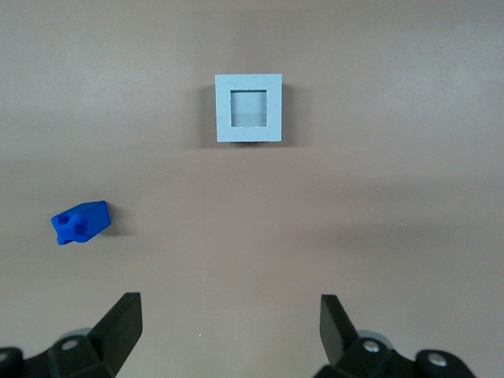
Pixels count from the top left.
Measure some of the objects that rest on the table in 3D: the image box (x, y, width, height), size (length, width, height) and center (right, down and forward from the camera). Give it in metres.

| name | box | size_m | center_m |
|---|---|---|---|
| blue plastic block | [51, 201, 60, 44] | [0.050, 0.049, 0.088] | [-0.272, 0.050, 0.493] |

